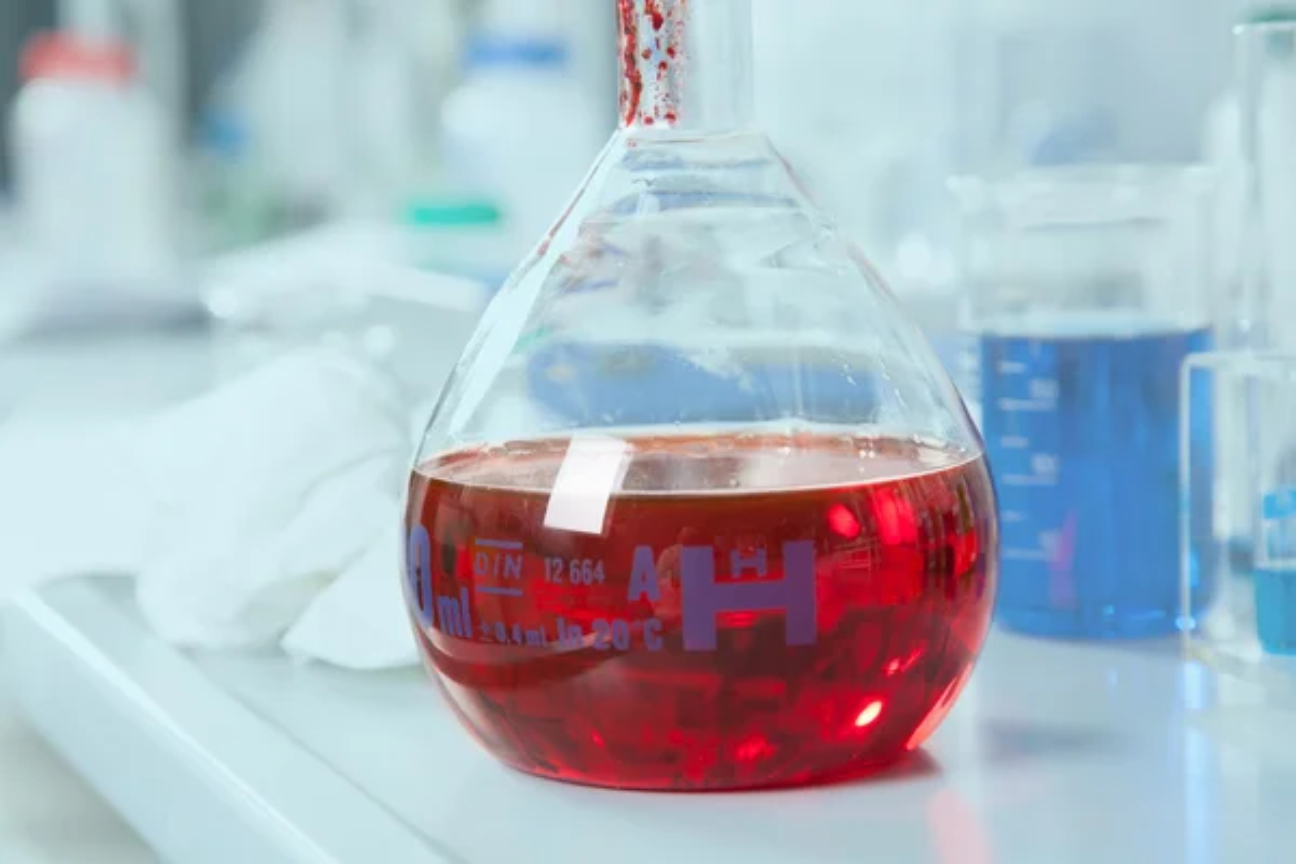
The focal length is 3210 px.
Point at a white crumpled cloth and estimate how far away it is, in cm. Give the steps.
Position in the image: (279, 515)
Edge pixels: (279, 359), (290, 653)
Size in the image = √((290 - 279)² + (653 - 359)²) = 294 px
Physical size ≈ 8.0 cm
Depth = focal length · physical size / size in the image = 3210 · 8.0 / 294 = 87.3 cm
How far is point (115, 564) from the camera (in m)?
0.959
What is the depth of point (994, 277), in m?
0.946
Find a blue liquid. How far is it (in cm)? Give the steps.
Position in the image: (1087, 478)
Edge pixels: (1083, 335), (1091, 638)
Size in the image = √((1091 - 1083)² + (638 - 335)²) = 303 px
Physical size ≈ 8.1 cm
Depth = focal length · physical size / size in the image = 3210 · 8.1 / 303 = 85.8 cm
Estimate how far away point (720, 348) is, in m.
0.743
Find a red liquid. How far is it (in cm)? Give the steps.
Position in the image: (696, 608)
Edge pixels: (411, 608), (990, 599)
Size in the image = √((990 - 411)² + (608 - 599)²) = 579 px
Physical size ≈ 13.0 cm
Depth = focal length · physical size / size in the image = 3210 · 13.0 / 579 = 72.1 cm
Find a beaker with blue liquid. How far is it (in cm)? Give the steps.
Position in the image: (1087, 387)
Edge pixels: (1087, 638), (1091, 167)
Size in the image = √((1091 - 1087)² + (638 - 167)²) = 471 px
Physical size ≈ 12.8 cm
Depth = focal length · physical size / size in the image = 3210 · 12.8 / 471 = 87.2 cm
